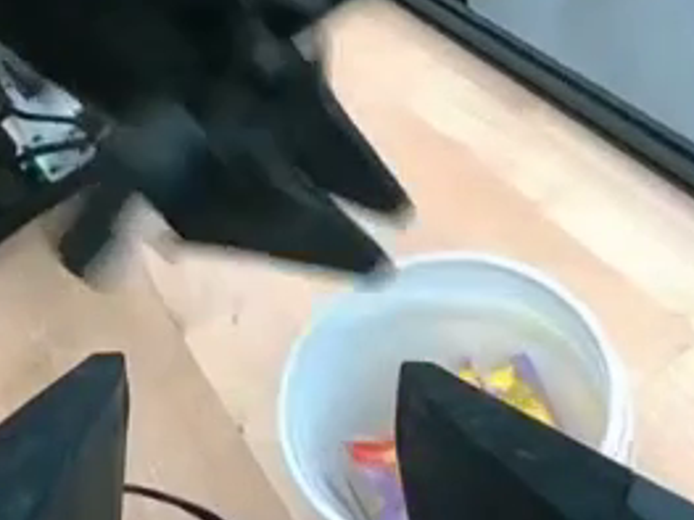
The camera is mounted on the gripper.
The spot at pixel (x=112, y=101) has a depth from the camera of 284 mm.
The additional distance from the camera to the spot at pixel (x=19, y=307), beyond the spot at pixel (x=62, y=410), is 579 mm.
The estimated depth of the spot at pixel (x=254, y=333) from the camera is 579 mm.
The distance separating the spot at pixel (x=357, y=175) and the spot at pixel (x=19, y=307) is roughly 421 mm.
